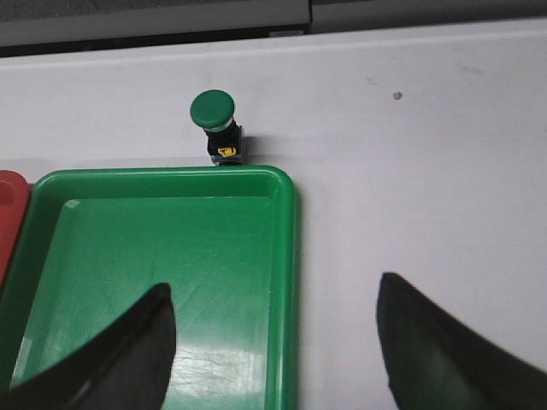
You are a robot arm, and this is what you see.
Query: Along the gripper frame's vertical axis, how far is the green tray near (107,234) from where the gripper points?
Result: down 10.3 centimeters
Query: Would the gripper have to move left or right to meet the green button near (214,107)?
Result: left
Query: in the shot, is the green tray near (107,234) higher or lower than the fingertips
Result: higher
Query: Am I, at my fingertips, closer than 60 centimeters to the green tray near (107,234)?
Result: yes
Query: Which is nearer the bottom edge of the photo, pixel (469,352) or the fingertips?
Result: pixel (469,352)
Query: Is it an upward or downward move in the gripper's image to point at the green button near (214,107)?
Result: up
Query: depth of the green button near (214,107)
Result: 35.0 centimeters
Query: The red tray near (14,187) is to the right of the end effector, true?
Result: no
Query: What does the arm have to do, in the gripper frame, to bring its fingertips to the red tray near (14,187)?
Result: left 24.5 centimeters, down 6.2 centimeters and forward 27.5 centimeters
